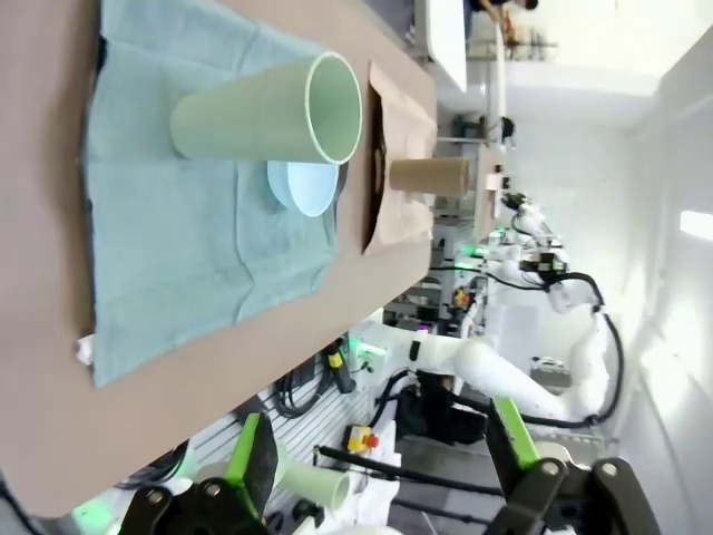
What depth does the camera see the green tumbler at x=269, y=110 at?
1: 0.12 m
2: 0.26 m
2: 0.26 m
depth check: the spot at pixel x=574, y=18 vs the spot at pixel x=75, y=455, which is farther
1: the spot at pixel x=75, y=455
2: the spot at pixel x=574, y=18
2: the spot at pixel x=574, y=18
Is the gap between the camera and the spot at pixel x=475, y=101 smaller than 7 m?
1: No
2: Yes
2: Yes
Okay, how far behind the spot at pixel x=660, y=191 does the spot at pixel x=621, y=191 sit?
1: 0.78 m
2: 1.22 m
1: 0.78 m
What's the straight distance from the green tumbler at x=269, y=110 over to the spot at pixel x=574, y=18?
1: 8.62 m
2: 15.45 m
3: 2.68 m
4: 4.81 m
4: 4.81 m
